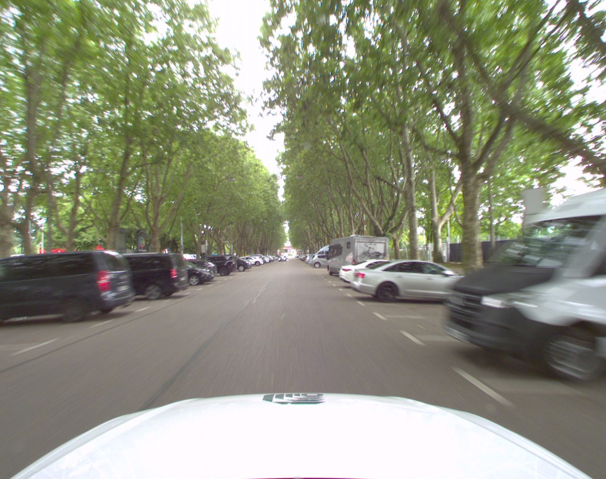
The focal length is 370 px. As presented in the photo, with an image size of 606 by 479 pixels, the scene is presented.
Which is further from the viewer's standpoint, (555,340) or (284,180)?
(284,180)

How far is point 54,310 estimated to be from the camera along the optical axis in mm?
9502

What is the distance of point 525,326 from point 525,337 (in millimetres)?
142

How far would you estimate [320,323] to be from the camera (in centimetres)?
827

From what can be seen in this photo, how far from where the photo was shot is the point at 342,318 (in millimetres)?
8924

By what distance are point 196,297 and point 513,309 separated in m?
12.7

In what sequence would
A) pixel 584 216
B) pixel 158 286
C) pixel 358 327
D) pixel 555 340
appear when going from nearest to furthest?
pixel 555 340 → pixel 584 216 → pixel 358 327 → pixel 158 286

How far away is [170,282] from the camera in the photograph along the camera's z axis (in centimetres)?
1459

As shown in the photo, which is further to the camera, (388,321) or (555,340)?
(388,321)

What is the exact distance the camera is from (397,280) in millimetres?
12384

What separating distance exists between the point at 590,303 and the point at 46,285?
37.2 feet

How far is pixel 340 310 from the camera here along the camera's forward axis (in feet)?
33.7

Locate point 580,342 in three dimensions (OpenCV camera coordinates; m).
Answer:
(3.42, 1.26, 4.71)

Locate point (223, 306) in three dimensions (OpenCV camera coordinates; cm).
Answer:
(-253, 209, 1152)

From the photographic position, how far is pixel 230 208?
159ft

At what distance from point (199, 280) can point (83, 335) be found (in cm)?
1459

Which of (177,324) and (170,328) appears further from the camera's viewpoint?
(177,324)

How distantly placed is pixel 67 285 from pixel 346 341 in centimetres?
761

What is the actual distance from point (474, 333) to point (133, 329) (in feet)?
22.9

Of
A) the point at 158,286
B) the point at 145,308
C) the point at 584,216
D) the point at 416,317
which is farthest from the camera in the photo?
the point at 158,286

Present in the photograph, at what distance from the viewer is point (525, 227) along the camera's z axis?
6.60 m

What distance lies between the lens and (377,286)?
500 inches

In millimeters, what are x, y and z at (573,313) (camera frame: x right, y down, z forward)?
(3292, 892, 4658)
